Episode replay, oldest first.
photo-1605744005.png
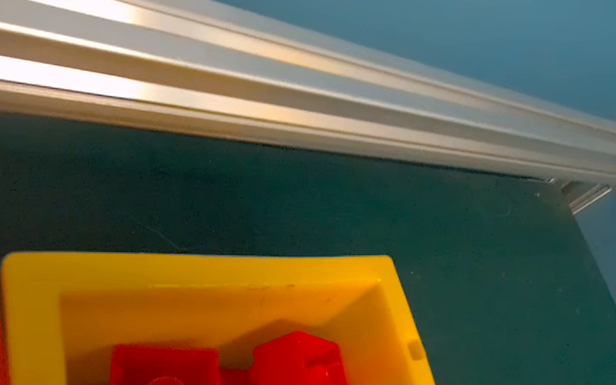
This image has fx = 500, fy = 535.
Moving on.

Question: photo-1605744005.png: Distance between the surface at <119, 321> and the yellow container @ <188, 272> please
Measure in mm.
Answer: 22

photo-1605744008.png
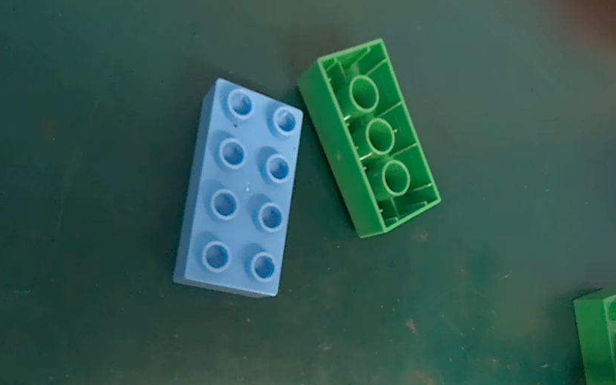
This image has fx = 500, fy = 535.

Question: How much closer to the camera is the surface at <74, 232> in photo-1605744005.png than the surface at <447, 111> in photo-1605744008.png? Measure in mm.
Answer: 35

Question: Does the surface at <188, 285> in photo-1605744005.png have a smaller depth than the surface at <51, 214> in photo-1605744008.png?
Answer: Yes

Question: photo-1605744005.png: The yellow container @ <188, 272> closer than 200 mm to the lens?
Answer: Yes

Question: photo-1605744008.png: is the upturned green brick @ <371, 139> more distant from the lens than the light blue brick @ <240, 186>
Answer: Yes

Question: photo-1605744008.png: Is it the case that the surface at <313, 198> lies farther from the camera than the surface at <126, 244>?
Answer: Yes

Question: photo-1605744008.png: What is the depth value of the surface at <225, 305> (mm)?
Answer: 183

